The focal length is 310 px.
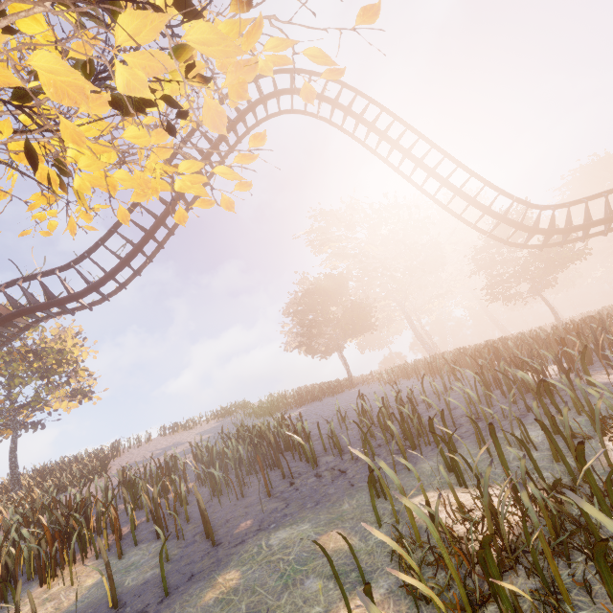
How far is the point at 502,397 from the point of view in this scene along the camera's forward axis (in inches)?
320

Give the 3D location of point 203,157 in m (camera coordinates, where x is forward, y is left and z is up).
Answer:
(16.20, 5.44, 7.87)

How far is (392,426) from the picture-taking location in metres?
6.04

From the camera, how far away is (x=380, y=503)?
486cm

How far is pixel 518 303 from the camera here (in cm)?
5200

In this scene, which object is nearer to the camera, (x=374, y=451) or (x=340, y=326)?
(x=374, y=451)

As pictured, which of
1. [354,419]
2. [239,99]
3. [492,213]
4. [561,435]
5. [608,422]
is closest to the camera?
[239,99]

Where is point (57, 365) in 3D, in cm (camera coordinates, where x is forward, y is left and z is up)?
(2058, 1669, -395)

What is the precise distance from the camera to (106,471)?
17.6 metres

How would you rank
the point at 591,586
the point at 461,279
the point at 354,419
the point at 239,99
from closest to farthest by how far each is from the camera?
1. the point at 591,586
2. the point at 239,99
3. the point at 354,419
4. the point at 461,279

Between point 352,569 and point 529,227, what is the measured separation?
57.4ft

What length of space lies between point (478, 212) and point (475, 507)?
57566 mm

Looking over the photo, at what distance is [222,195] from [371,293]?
146 ft

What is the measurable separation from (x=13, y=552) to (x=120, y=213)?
30.7ft

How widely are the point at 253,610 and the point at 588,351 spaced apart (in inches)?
437

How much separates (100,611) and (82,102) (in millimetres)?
6707

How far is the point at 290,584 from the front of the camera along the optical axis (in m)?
3.70

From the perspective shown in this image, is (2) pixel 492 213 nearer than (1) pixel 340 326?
Yes

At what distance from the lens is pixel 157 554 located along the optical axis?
579cm

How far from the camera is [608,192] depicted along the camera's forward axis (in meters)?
15.4

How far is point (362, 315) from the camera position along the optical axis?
29734 mm

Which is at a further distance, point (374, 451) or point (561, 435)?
point (374, 451)

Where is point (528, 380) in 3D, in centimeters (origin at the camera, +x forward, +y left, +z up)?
(670, -485, -162)
